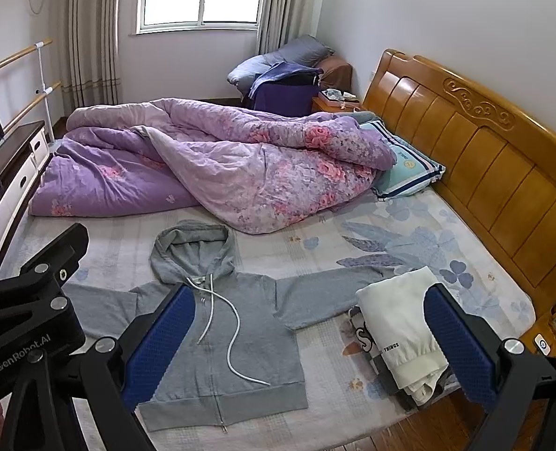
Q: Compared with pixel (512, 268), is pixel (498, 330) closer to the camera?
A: yes
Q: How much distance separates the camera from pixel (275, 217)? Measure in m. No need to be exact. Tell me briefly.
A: That's 1.04 m.
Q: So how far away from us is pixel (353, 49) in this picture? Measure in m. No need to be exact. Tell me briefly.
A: Around 2.16 m.
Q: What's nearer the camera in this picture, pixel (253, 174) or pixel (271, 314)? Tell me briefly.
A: That's pixel (271, 314).
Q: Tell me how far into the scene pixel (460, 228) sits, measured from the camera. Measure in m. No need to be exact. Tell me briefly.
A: About 1.13 m.
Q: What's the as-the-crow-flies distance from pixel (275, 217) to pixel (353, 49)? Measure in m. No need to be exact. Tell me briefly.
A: Looks like 2.03 m.
